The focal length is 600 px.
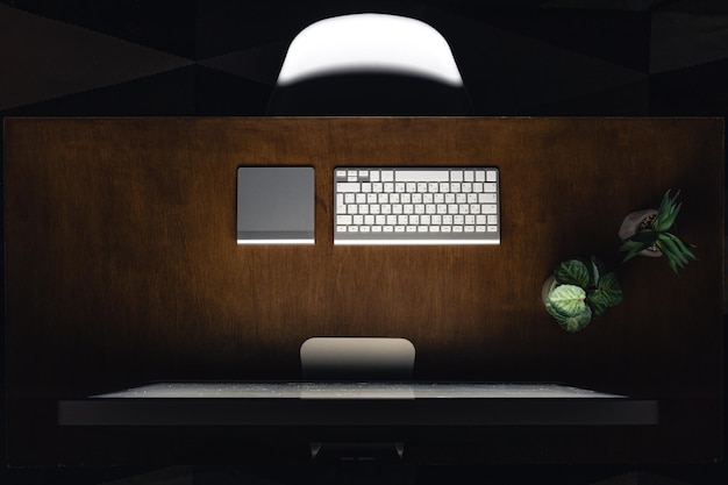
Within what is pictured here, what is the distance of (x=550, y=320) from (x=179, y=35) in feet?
4.33

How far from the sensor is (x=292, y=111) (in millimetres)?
1353

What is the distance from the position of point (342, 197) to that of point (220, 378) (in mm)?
444

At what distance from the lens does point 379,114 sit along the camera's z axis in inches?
53.9

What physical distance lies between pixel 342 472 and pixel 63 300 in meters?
0.87

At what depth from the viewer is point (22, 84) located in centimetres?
174

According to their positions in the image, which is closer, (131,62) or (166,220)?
(166,220)

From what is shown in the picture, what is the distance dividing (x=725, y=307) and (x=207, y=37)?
66.0 inches

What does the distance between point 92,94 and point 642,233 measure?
1505 millimetres

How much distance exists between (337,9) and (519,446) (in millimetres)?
1295

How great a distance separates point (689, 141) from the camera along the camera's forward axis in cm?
126

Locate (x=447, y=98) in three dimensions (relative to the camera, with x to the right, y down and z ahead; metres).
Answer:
(0.19, -0.33, 1.36)

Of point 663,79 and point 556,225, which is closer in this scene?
point 556,225

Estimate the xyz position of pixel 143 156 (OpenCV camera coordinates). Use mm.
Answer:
(-455, -178, 1247)

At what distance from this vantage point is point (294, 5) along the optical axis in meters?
1.78

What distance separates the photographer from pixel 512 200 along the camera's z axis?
1248 mm

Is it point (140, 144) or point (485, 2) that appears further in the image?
point (485, 2)

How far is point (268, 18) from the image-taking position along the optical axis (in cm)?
178

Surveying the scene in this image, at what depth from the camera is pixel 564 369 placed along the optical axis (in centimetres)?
123

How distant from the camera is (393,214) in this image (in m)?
1.22

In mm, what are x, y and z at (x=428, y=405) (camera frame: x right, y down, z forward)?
(92, 233, 866)
